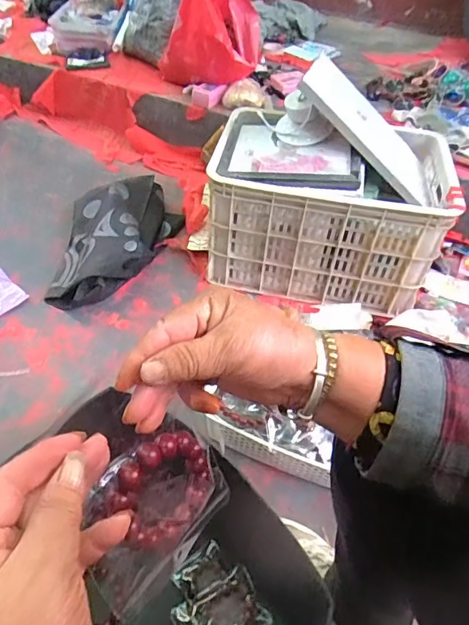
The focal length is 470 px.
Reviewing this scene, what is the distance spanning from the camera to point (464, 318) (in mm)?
1048

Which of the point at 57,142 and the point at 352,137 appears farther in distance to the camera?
the point at 57,142

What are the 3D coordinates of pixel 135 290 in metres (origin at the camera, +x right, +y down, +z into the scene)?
(-0.240, -0.056, 1.126)

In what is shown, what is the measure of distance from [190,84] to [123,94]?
248 mm

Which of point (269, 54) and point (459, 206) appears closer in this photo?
point (459, 206)

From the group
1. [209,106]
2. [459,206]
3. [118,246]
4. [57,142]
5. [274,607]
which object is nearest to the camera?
[274,607]

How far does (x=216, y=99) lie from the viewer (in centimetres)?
140.6

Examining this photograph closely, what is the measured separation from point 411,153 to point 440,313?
0.376 metres

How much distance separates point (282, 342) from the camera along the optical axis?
29.0 centimetres

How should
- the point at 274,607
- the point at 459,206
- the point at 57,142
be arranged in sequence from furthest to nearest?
the point at 57,142, the point at 459,206, the point at 274,607

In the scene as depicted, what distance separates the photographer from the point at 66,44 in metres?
1.774

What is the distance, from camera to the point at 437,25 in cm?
190.5

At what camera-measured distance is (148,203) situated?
122.5cm

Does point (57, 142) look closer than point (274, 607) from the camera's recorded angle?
No

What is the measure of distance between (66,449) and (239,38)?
1444mm

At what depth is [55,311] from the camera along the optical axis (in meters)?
1.055

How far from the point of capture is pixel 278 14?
2.030 m

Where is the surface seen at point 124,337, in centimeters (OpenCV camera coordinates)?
(-22.5, 4.9, 95.5)

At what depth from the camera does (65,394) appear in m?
0.896

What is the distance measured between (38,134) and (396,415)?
174.1 cm

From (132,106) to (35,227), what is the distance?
587 mm

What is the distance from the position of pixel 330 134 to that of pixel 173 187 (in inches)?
22.50

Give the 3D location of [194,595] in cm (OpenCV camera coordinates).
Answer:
(-5.7, 39.5, 69.7)
